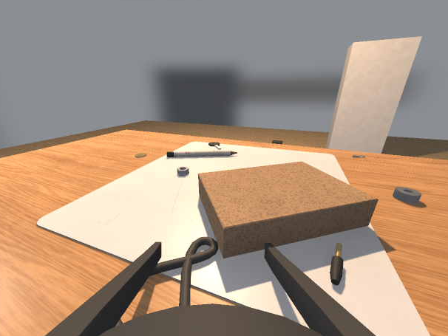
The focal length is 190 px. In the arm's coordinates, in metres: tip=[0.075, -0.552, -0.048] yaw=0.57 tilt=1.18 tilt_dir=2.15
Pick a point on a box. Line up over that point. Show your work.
Box: at (279, 206)
Spot straight below the gripper: (213, 253)
Error right in the picture ≈ 0.054 m
Error up in the picture ≈ 0.026 m
Picture right, in the arm's axes = (cos(yaw), sin(yaw)) = (cos(0.57), sin(0.57)) = (0.842, 0.540)
Picture up, in the arm's axes = (-sin(yaw), cos(yaw)) = (-0.540, 0.842)
Move = error right × picture right + error up × picture up = 0.054 × (0.842, 0.540) + 0.026 × (-0.540, 0.842) = (0.031, 0.051) m
Goal = tip + move = (0.075, -0.552) + (0.031, 0.051) = (0.106, -0.501) m
Length of the move = √(0.031² + 0.051²) = 0.060 m
Lined up to begin with (within 0.02 m)? 0.060 ≥ 0.02, so no
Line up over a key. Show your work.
Key: at (215, 145)
Spot straight below the gripper: (213, 253)
Error right in the picture ≈ 0.003 m
Error up in the picture ≈ 0.315 m
Picture right, in the arm's axes = (cos(yaw), sin(yaw)) = (cos(0.57), sin(0.57)) = (0.842, 0.540)
Picture up, in the arm's axes = (-sin(yaw), cos(yaw)) = (-0.540, 0.842)
Move = error right × picture right + error up × picture up = 0.003 × (0.842, 0.540) + 0.315 × (-0.540, 0.842) = (-0.168, 0.267) m
Goal = tip + move = (0.075, -0.552) + (-0.168, 0.267) = (-0.093, -0.285) m
Length of the move = √((-0.168)² + 0.267²) = 0.315 m
Lined up to begin with (within 0.02 m)? 0.315 ≥ 0.02, so no
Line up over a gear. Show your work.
Gear: at (406, 195)
Spot straight below the gripper: (213, 253)
Error right in the picture ≈ 0.218 m
Error up in the picture ≈ 0.079 m
Picture right, in the arm's axes = (cos(yaw), sin(yaw)) = (cos(0.57), sin(0.57)) = (0.842, 0.540)
Picture up, in the arm's axes = (-sin(yaw), cos(yaw)) = (-0.540, 0.842)
Move = error right × picture right + error up × picture up = 0.218 × (0.842, 0.540) + 0.079 × (-0.540, 0.842) = (0.141, 0.184) m
Goal = tip + move = (0.075, -0.552) + (0.141, 0.184) = (0.216, -0.368) m
Length of the move = √(0.141² + 0.184²) = 0.232 m
Lined up to begin with (within 0.02 m)? 0.232 ≥ 0.02, so no
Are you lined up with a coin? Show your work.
Coin: at (140, 155)
Spot straight below the gripper: (213, 253)
Error right in the picture ≈ -0.147 m
Error up in the picture ≈ 0.253 m
Picture right, in the arm's axes = (cos(yaw), sin(yaw)) = (cos(0.57), sin(0.57)) = (0.842, 0.540)
Picture up, in the arm's axes = (-sin(yaw), cos(yaw)) = (-0.540, 0.842)
Move = error right × picture right + error up × picture up = -0.147 × (0.842, 0.540) + 0.253 × (-0.540, 0.842) = (-0.260, 0.134) m
Goal = tip + move = (0.075, -0.552) + (-0.260, 0.134) = (-0.185, -0.418) m
Length of the move = √((-0.260)² + 0.134²) = 0.292 m
Lined up (within 0.02 m)? 0.292 ≥ 0.02, so no
